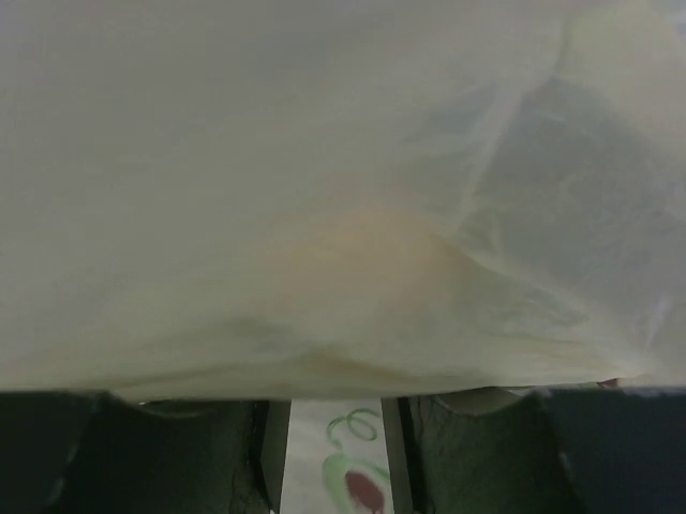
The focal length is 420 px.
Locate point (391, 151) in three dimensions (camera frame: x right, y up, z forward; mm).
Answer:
(24, 50, 196)

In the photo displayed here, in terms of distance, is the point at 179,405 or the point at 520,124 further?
the point at 520,124

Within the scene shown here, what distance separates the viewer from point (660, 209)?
0.22m

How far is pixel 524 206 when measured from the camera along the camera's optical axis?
0.686 feet

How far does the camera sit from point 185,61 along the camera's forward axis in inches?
7.61

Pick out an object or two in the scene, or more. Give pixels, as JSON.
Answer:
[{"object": "bag film", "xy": [322, 162]}, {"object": "yellow-orange fruit", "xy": [363, 253]}]

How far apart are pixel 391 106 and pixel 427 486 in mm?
162

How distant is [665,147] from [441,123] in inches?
4.90

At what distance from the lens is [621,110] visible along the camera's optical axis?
0.707ft

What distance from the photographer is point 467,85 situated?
20.3cm

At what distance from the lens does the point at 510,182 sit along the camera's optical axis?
20.6cm

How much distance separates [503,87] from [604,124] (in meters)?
0.06

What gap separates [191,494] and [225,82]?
0.18m

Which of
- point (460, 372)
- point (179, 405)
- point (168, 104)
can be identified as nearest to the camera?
point (179, 405)

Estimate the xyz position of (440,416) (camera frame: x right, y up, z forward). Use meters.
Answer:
(0.018, -0.029, 0.076)

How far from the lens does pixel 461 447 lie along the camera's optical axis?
2.48 inches

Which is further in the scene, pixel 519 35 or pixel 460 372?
pixel 519 35

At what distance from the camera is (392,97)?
0.648 feet
